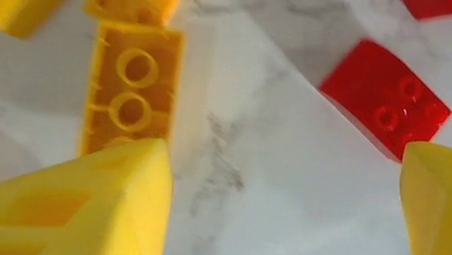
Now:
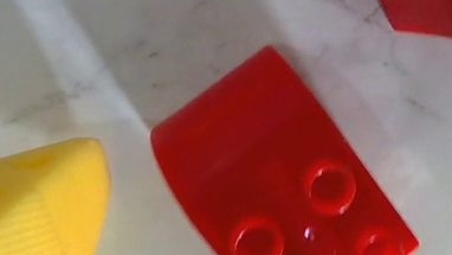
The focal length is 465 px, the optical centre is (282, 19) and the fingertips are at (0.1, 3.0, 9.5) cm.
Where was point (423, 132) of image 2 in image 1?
[440, 67]
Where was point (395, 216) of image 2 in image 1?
[439, 100]
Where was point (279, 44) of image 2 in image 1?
[366, 37]
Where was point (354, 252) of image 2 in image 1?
[425, 116]
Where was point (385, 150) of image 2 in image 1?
[424, 79]
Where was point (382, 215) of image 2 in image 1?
[434, 99]
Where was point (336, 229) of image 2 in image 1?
[416, 108]
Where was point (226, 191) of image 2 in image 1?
[366, 99]
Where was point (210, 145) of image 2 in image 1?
[351, 83]
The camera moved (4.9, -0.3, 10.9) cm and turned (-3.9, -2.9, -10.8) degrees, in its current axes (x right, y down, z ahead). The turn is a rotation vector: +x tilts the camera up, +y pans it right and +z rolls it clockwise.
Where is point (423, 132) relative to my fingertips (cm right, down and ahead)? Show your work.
Match in image 1: (440, 67)
Lens distortion: small
Without the rotation = (440, 67) rotated by (3.9, 2.9, 10.8) degrees = (456, 67)
Disparity in y = 67 - 132 = -65 px
Pixels from centre = 67 - 19 = 48 px
Depth = (focal length * move down - pixels from centre * move ahead) / disparity = (465 * (-0.3) - 48 * 10.9) / (-65) = (-139.5 - 523.2) / (-65) = -662.7 / (-65) = 10.2 cm
Right of the camera = (x - centre x) * depth / focal length = (423 - 282) * 10.2 / 465 = 3.1 cm
Down from the camera = (y - centre y) * depth / focal length = (132 - 19) * 10.2 / 465 = 2.5 cm
From the fingertips = (right, down, depth) - fingertips = (3.1, 2.5, 10.2) - (0.1, 3.0, 9.5) = (3.0, -0.5, 0.7) cm
Between the fingers? maybe
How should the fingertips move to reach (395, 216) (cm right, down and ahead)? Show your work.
Match in image 1: (439, 100)
Lens distortion: small
Without the rotation = (439, 100) rotated by (3.9, 2.9, 10.8) degrees = (448, 99)
Disparity in y = 99 - 216 = -117 px
Pixels from centre = 99 - 19 = 80 px
Depth = (focal length * move down - pixels from centre * move ahead) / disparity = (465 * (-0.3) - 80 * 10.9) / (-117) = (-139.5 - 872) / (-117) = -1011.5 / (-117) = 8.6 cm
Right of the camera = (x - centre x) * depth / focal length = (395 - 282) * 8.6 / 465 = 2.1 cm
Down from the camera = (y - centre y) * depth / focal length = (216 - 19) * 8.6 / 465 = 3.6 cm
From the fingertips = (right, down, depth) - fingertips = (2.1, 3.6, 8.6) - (0.1, 3.0, 9.5) = (2.0, 0.6, -0.9) cm
Between the fingers? maybe
